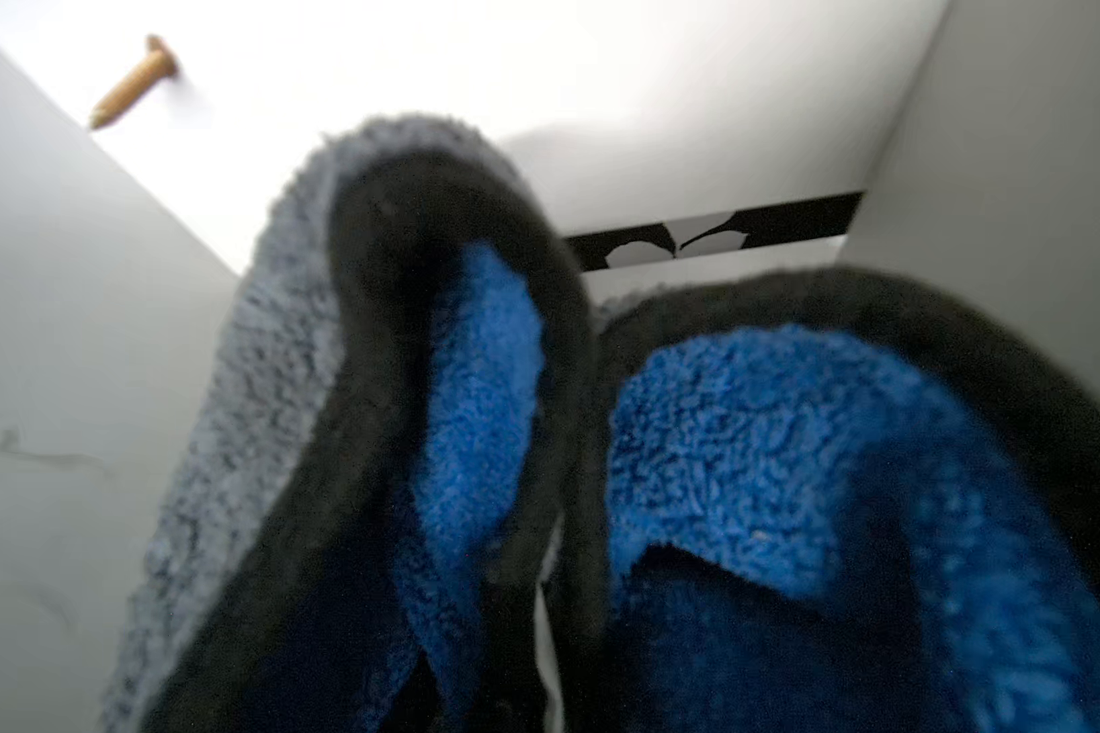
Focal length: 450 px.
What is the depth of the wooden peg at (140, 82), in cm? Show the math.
Physical size: about 1.6 cm
Edges: (109, 124), (167, 48)
Size in pixels = sqrt((167 - 109)^2 + (124 - 48)^2) = 96 px
Distance = focal length * physical size / size in pixels = 450 * 1.6 / 96 = 7.5 cm
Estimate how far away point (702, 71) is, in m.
0.074
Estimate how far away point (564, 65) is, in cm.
7.6
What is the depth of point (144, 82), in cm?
8.0
